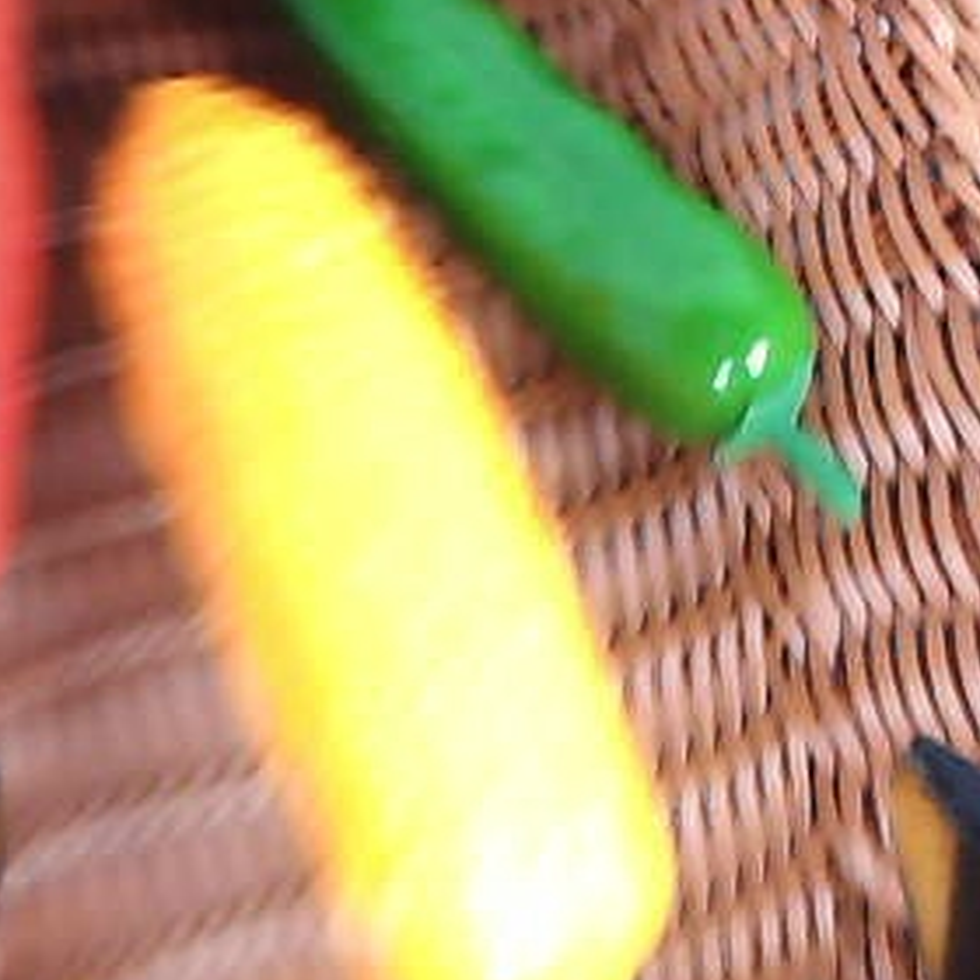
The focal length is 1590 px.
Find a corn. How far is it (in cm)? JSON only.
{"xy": [369, 537], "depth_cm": 20.3}
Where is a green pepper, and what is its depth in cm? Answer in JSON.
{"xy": [673, 302], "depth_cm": 22.7}
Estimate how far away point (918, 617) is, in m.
0.23
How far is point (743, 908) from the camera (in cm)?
24.7
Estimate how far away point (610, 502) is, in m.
0.25
